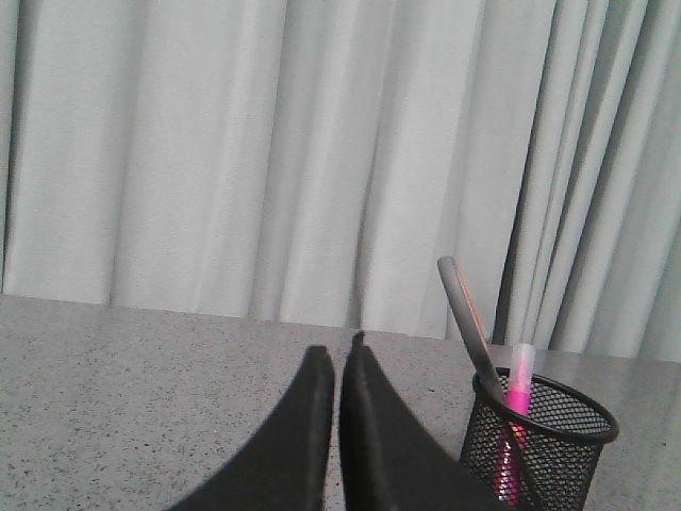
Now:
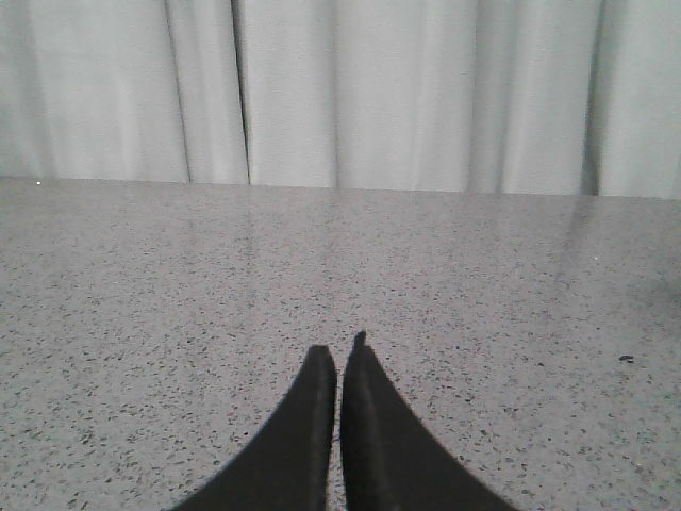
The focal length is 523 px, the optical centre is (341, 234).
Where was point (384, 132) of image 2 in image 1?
[169, 253]
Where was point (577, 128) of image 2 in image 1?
[346, 269]
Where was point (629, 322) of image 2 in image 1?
hidden
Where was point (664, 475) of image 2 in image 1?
out of view
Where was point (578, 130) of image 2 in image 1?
[346, 271]
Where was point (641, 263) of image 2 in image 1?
hidden
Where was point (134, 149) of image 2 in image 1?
out of view
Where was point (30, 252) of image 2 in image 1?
out of view
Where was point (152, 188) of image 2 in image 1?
out of view
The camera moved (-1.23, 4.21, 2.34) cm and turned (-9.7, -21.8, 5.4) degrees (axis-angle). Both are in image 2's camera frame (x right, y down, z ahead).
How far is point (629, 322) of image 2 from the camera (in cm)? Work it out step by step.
In image 1: hidden, so can't triangulate
Depth ≈ 34.2 cm
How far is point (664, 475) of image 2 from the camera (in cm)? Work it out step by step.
In image 1: out of view, so can't triangulate
Depth ≈ 22.2 cm
